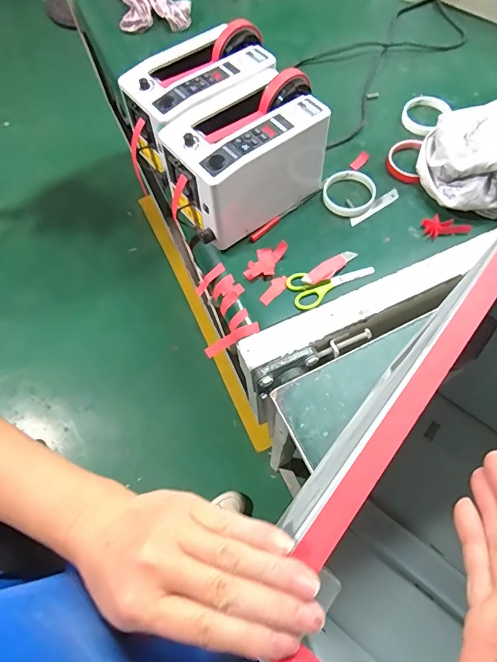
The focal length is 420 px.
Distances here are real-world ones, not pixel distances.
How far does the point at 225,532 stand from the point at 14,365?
1407mm

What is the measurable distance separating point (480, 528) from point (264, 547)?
0.11 metres

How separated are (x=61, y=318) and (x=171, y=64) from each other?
103.8 centimetres

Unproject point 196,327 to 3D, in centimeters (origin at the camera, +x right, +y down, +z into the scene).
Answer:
(-18.3, -1.5, 147.0)

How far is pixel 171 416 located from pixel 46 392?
16.57 inches

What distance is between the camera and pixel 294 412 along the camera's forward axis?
55.7 cm

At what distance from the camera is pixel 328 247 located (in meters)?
0.65

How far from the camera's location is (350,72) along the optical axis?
2.641ft

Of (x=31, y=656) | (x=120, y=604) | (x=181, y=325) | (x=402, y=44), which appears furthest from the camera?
(x=181, y=325)

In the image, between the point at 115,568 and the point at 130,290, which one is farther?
the point at 130,290

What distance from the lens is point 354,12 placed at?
990 mm

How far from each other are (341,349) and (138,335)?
1.02 m

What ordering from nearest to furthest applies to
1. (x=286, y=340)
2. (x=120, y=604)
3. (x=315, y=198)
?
1. (x=120, y=604)
2. (x=286, y=340)
3. (x=315, y=198)

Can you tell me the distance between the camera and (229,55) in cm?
64.2

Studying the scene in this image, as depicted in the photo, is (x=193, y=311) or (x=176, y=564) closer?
(x=176, y=564)

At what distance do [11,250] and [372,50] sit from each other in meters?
1.34

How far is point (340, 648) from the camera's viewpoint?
33.7cm

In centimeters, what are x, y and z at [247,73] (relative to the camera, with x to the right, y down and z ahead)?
(-0.2, -38.3, 61.9)

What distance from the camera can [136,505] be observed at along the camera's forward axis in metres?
0.24

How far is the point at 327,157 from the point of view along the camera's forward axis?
0.73 m

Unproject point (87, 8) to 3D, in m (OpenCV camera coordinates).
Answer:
(-0.383, -0.766, 0.992)

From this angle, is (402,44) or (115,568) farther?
(402,44)

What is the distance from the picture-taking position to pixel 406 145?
714mm
